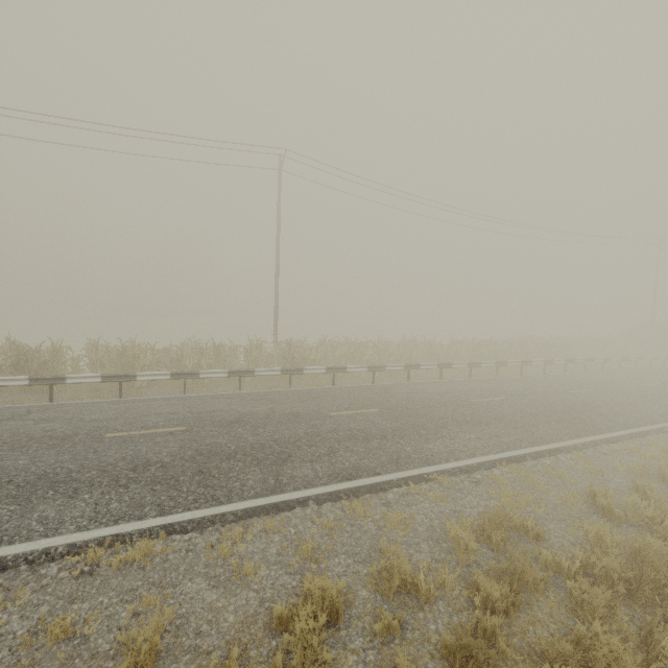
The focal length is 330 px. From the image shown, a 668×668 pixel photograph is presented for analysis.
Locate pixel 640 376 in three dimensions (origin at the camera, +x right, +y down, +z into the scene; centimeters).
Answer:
(1857, 256, 2025)

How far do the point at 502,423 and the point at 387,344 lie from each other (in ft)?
33.3

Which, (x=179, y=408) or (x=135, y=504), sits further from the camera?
(x=179, y=408)

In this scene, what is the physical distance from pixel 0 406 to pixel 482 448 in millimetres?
13896

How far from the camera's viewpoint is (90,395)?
39.5ft

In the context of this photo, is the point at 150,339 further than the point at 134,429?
Yes

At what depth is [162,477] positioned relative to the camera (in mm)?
6426

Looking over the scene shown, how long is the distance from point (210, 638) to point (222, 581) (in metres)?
0.75

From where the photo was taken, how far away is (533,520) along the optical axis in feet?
18.7

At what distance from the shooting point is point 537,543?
5.46 metres

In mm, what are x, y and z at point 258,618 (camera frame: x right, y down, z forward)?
(-891, 3350, 3934)

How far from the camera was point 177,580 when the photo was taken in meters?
4.39

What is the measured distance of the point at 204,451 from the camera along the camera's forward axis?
24.7 feet

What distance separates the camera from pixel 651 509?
6211 mm

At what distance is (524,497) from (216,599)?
5.74 metres

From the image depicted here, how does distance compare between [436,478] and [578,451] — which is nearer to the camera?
[436,478]

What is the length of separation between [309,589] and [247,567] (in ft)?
3.41

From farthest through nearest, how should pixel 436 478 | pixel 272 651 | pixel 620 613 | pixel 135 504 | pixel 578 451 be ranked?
pixel 578 451
pixel 436 478
pixel 135 504
pixel 620 613
pixel 272 651

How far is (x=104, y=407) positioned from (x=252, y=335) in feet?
101

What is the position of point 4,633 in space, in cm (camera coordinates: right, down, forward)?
(-357, 324, 362)

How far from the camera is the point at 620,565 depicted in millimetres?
4719

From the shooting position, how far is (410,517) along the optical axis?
5.96 m

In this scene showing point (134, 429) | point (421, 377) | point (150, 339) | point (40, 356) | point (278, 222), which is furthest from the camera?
point (150, 339)
